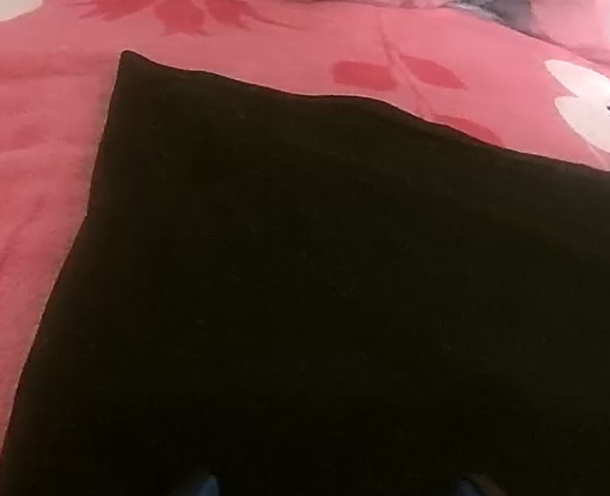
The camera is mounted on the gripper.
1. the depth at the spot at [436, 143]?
Approx. 36.9 cm
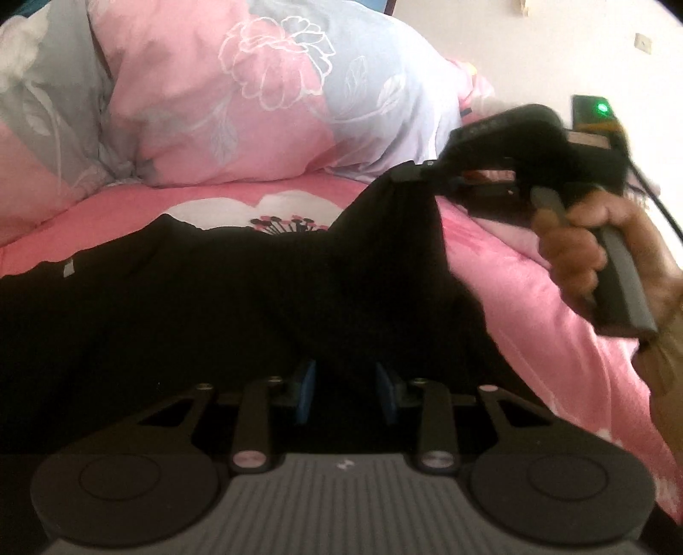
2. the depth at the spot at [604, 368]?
Approx. 20.7 cm
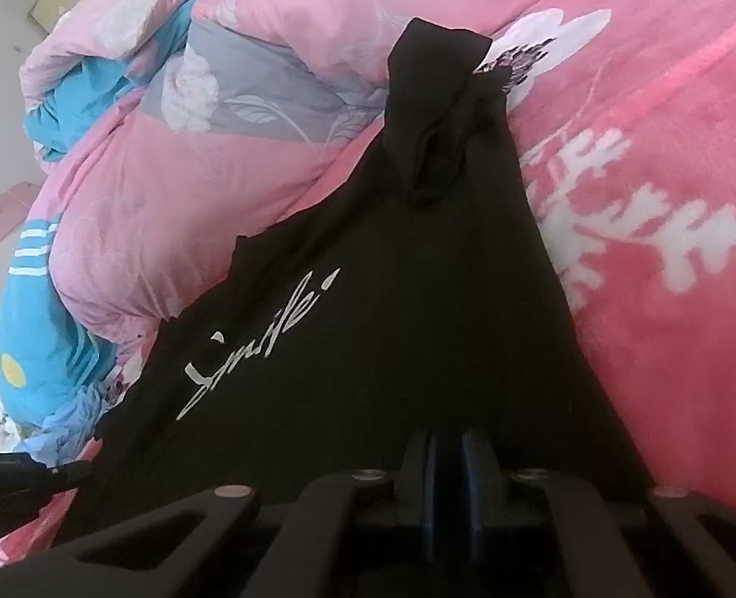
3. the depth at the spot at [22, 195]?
Approx. 184.1 cm
